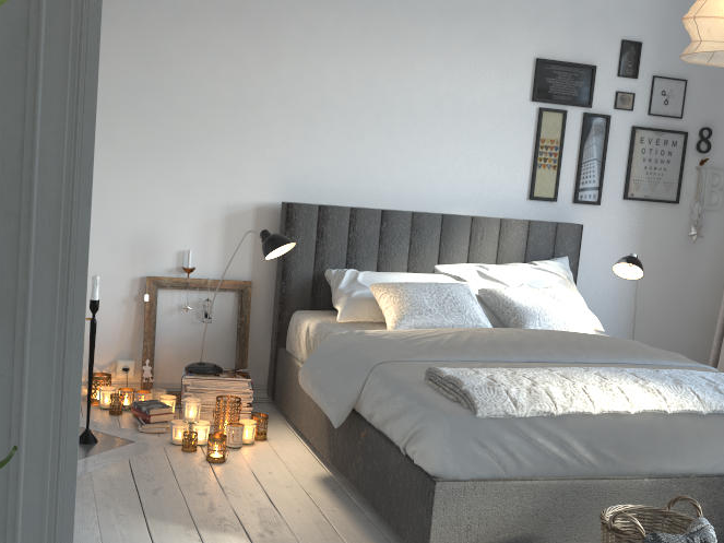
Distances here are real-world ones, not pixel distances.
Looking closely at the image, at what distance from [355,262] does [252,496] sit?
5.42 ft

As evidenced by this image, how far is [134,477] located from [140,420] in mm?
681

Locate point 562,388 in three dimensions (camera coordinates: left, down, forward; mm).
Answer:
(-658, 383, 3185)

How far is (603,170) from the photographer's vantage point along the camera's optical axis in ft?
18.0

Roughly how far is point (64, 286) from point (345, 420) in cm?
283

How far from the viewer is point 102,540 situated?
10.0ft

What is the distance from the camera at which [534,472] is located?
3.08m

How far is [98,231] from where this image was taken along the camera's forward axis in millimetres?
4673

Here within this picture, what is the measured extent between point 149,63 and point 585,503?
9.50 ft

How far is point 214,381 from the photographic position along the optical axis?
14.7 feet

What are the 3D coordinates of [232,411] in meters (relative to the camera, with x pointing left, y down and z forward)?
(0.57, 0.61, 4.23)

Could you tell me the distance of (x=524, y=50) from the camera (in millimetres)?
5262

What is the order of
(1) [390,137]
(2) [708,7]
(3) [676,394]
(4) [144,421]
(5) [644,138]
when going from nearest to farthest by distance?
(2) [708,7] < (3) [676,394] < (4) [144,421] < (1) [390,137] < (5) [644,138]

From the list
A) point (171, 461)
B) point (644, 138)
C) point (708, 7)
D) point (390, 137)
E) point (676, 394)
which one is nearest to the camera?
point (708, 7)

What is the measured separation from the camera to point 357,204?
507cm

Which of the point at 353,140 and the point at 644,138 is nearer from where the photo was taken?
the point at 353,140

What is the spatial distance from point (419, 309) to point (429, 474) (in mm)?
1383

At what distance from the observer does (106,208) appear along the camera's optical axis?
4673 millimetres

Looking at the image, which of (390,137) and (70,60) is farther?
(390,137)

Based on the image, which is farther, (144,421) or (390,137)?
(390,137)

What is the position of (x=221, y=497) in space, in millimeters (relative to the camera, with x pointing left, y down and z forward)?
(521, 835, 3550)

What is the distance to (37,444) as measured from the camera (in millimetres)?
1056

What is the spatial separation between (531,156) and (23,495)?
458cm
